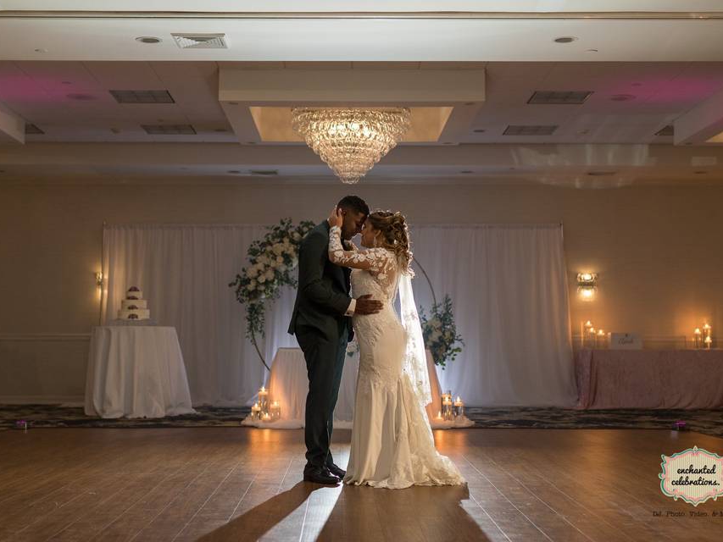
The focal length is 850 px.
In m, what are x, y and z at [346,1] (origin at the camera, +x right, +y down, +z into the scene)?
(-0.10, -1.76, 5.54)

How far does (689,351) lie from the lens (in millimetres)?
11021

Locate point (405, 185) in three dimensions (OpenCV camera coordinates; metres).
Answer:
(0.62, -1.19, 11.93)

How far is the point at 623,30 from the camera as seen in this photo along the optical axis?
239 inches

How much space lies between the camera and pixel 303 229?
10224 mm

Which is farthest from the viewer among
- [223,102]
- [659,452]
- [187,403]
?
[187,403]

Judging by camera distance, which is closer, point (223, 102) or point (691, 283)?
point (223, 102)

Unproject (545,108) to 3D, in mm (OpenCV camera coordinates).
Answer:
(1988, -1755, 9231)

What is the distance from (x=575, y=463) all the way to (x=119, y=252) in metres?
7.69

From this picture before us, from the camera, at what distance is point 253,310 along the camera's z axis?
1049cm

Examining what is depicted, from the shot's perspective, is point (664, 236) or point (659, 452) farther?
point (664, 236)

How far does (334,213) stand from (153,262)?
7009 millimetres

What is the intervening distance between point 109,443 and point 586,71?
17.6ft

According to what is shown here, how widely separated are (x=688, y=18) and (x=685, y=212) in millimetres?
6751

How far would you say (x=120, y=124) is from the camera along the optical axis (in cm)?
991

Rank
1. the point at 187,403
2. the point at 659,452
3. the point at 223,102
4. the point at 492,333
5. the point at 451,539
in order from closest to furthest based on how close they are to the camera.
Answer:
the point at 451,539, the point at 659,452, the point at 223,102, the point at 187,403, the point at 492,333

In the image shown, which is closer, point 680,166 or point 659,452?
point 659,452

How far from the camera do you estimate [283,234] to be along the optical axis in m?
9.96

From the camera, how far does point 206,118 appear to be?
955 centimetres

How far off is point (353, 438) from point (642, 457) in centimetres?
246

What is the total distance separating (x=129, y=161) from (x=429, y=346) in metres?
4.53

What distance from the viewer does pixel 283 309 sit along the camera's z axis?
11.6m

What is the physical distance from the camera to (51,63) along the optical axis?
25.1ft
